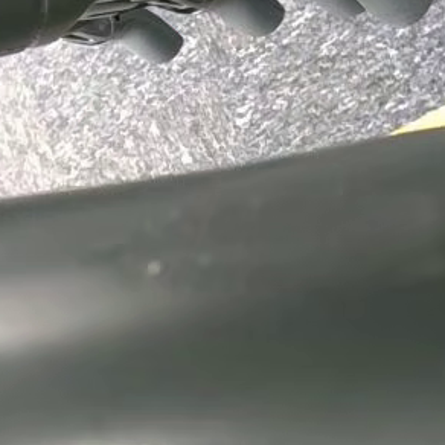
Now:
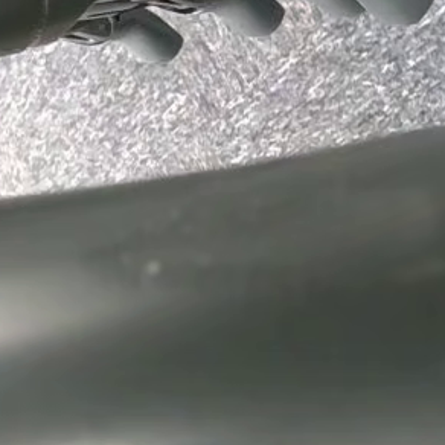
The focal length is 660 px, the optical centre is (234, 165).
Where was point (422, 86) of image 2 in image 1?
[435, 54]
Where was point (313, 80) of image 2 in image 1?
[325, 37]
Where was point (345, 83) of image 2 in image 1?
[357, 43]
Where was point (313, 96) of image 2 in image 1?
[323, 54]
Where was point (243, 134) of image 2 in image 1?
[249, 85]
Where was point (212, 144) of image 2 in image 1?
[218, 91]
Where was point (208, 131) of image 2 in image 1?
[215, 78]
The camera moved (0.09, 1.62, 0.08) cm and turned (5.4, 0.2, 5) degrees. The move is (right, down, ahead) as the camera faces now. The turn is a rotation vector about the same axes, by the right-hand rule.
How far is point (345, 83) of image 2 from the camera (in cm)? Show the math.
In image 1: (357, 43)
Lens distortion: small
Corrected for the turn = (357, 43) rotated by (-5.4, -0.2, -5) degrees = (345, 96)
Shift in y = 96 - 83 = 13 px
Pixels from centre = 96 - 165 = -69 px
Depth = (focal length * move down - pixels from centre * move ahead) / shift = (660 * 1.62 - (-69) * 0.08) / 13 = (1069.2 - (-5.52)) / 13 = 1074.72 / 13 = 82.7 cm
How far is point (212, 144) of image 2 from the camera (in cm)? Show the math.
In image 1: (218, 91)
Lens distortion: small
Corrected for the turn = (218, 91) rotated by (-5.4, -0.2, -5) degrees = (212, 155)
Shift in y = 155 - 144 = 11 px
Pixels from centre = 155 - 165 = -10 px
Depth = (focal length * move down - pixels from centre * move ahead) / shift = (660 * 1.62 - (-10) * 0.08) / 11 = (1069.2 - (-0.8)) / 11 = 1070 / 11 = 97.3 cm
